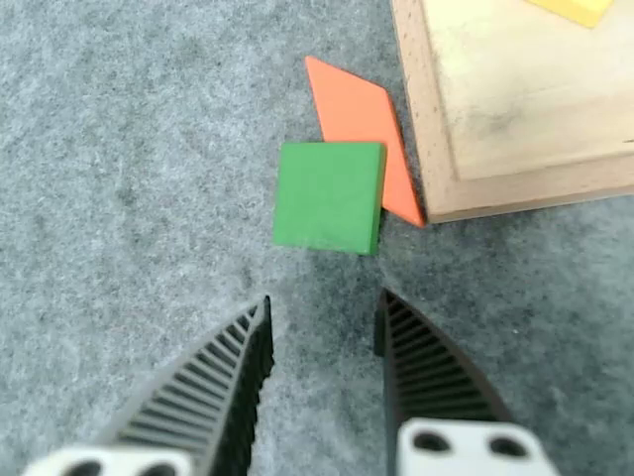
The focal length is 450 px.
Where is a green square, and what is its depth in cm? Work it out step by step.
Position in the image: (331, 180)
Edge pixels: (323, 249), (334, 143)
Size in pixels = sqrt((334 - 323)^2 + (249 - 143)^2) = 107 px
Actual size: about 3.5 cm
Depth = focal length * actual size / size in pixels = 450 * 3.5 / 107 = 14.7 cm
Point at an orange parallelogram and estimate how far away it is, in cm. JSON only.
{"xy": [355, 109], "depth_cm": 15.4}
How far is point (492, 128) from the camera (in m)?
0.14
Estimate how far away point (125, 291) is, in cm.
16.4
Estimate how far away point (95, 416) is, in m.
0.16
